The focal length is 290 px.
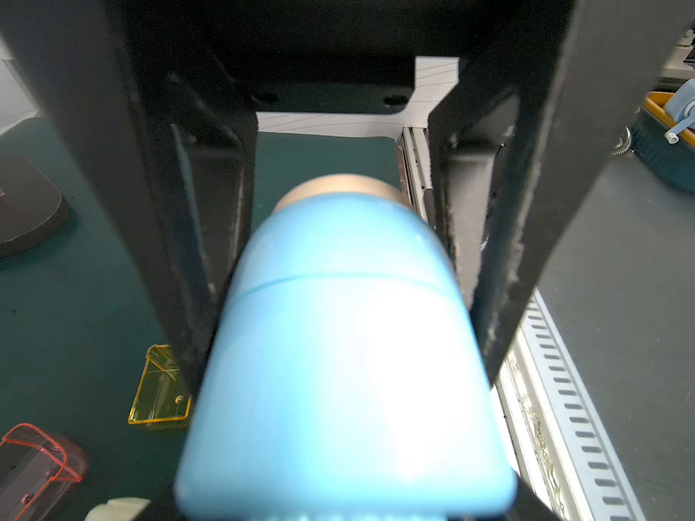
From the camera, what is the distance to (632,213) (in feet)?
1.50

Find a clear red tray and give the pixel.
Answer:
(15, 469)

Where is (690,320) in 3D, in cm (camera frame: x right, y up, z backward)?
(39.8, -6.5, -33.7)

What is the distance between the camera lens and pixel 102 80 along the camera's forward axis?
4.5 cm

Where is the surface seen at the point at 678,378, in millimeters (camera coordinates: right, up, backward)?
(335, -112, -294)

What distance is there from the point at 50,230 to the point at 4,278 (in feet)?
0.22

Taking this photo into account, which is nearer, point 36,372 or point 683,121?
point 36,372

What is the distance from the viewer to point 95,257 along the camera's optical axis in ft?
1.16

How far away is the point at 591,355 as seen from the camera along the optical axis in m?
0.30

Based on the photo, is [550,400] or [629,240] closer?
[550,400]

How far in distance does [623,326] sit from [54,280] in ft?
2.10

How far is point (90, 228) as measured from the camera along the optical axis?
38.2 centimetres

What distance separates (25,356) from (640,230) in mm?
765

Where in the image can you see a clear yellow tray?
(159, 387)

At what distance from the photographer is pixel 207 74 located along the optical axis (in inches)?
2.58

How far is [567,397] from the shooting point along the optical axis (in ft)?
0.91

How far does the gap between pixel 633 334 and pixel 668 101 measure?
1.543ft

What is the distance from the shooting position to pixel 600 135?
0.05m
